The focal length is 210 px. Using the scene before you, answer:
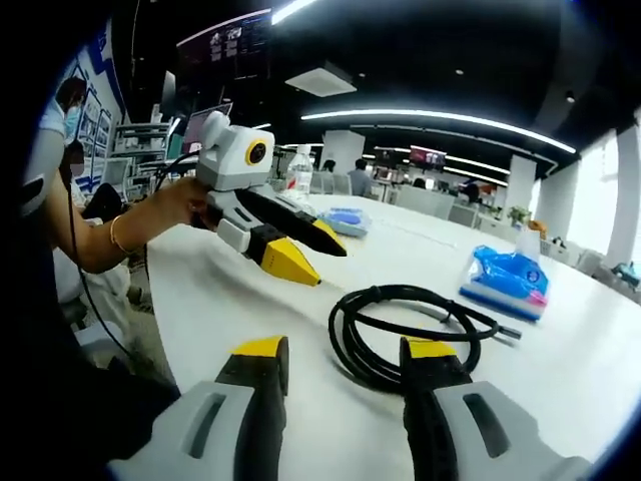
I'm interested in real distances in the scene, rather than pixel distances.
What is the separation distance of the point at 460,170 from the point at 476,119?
1.729m

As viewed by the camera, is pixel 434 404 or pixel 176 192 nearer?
pixel 434 404

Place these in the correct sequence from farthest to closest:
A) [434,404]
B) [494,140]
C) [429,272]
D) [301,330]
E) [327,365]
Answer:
[494,140] → [429,272] → [301,330] → [327,365] → [434,404]

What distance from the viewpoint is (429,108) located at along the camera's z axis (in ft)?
11.738

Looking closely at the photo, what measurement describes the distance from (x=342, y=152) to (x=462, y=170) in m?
3.241

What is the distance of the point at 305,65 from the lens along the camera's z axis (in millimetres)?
2491

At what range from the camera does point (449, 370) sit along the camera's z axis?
69 mm

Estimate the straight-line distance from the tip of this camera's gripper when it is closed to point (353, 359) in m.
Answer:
0.024

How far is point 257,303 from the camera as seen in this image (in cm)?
18.3

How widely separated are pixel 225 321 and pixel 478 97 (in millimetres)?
4311

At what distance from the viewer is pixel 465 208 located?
7.820 feet

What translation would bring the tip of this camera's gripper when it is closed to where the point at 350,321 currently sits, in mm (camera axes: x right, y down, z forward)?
(-5, 5, 32)

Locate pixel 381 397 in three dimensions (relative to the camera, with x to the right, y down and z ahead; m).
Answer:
(0.025, 0.097, 0.108)

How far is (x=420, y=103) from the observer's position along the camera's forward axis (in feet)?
11.402

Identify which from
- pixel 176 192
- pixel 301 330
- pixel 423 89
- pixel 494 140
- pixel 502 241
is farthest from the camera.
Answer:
pixel 494 140

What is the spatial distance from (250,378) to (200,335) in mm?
92

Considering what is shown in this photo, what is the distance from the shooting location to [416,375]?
0.071 m

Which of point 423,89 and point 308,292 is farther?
point 423,89

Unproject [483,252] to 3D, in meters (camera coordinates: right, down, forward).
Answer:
(0.210, 0.011, 0.266)

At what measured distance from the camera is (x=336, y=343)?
0.145 meters

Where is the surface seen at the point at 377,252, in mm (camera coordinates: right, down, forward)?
(64, 13, 377)

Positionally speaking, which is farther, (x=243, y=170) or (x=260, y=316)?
(x=243, y=170)

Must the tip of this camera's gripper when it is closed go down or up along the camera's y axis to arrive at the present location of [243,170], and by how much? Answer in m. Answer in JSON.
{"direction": "up", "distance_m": 0.129}

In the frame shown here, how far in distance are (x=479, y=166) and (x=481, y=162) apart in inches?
5.12

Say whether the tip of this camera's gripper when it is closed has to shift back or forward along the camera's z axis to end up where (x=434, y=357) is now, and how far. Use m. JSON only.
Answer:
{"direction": "back", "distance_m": 0.047}

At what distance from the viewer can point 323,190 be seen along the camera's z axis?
3.651 metres

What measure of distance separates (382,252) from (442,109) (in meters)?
4.637
